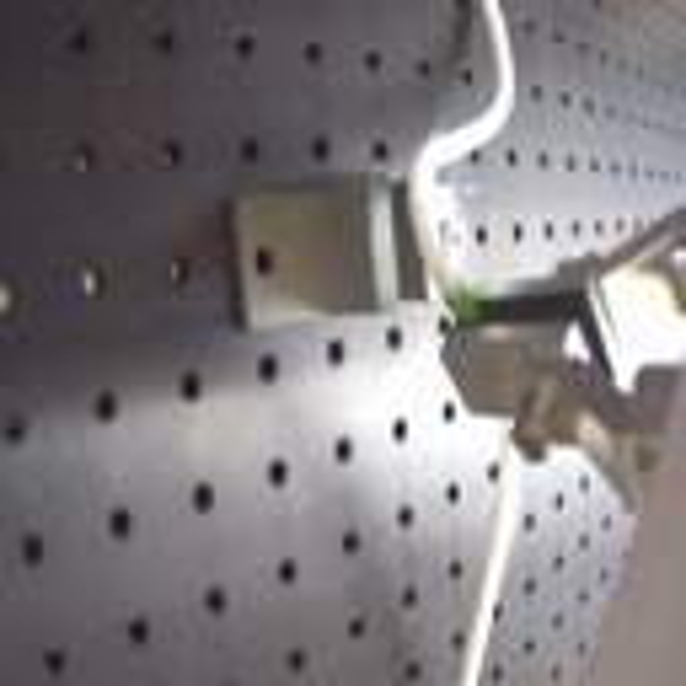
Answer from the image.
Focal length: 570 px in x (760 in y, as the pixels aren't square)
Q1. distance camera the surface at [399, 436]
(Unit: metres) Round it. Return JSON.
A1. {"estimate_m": 0.20}

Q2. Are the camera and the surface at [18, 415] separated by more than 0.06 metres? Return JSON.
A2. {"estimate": true}

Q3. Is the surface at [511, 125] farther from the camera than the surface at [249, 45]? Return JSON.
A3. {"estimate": true}

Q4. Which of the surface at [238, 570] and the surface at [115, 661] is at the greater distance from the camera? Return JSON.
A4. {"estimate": "surface at [238, 570]"}

